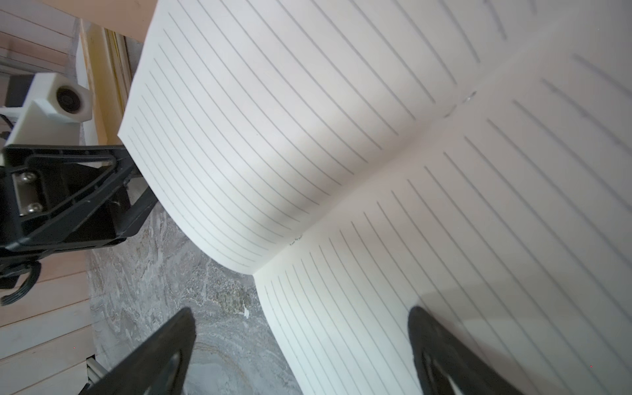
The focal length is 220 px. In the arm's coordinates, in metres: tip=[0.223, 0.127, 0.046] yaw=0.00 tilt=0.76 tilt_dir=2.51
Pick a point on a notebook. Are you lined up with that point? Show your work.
Notebook: pixel (387, 152)
Where the gripper would land, going straight down: (345, 289)
Error right in the image: about 0.025 m
Error up in the image: about 0.068 m
Image right, in the arm's axes = (cos(yaw), sin(yaw)) = (cos(0.00), sin(0.00)) = (1.000, 0.000)
Image up, in the arm's axes = (-sin(yaw), cos(yaw)) = (0.000, 1.000)
Move = error right * image right + error up * image up = 0.025 * (1.000, 0.000) + 0.068 * (0.000, 1.000) = (0.025, 0.068) m
Goal = tip + move = (0.223, 0.127) + (0.025, 0.068) = (0.248, 0.195) m
Length of the move = sqrt(0.025^2 + 0.068^2) = 0.072 m
Lined up (within 0.02 m)? 0.072 >= 0.02, so no
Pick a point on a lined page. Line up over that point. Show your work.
Lined page: pixel (277, 93)
Where the gripper would land, going straight down: (345, 289)
Error right in the image: about -0.010 m
Error up in the image: about 0.090 m
Image right, in the arm's axes = (cos(yaw), sin(yaw)) = (cos(0.00), sin(0.00)) = (1.000, 0.000)
Image up, in the arm's axes = (-sin(yaw), cos(yaw)) = (0.000, 1.000)
Move = error right * image right + error up * image up = -0.010 * (1.000, 0.000) + 0.090 * (0.000, 1.000) = (-0.010, 0.090) m
Goal = tip + move = (0.223, 0.127) + (-0.010, 0.090) = (0.213, 0.217) m
Length of the move = sqrt((-0.010)^2 + 0.090^2) = 0.091 m
Lined up before moving (within 0.02 m)? 0.091 >= 0.02, so no
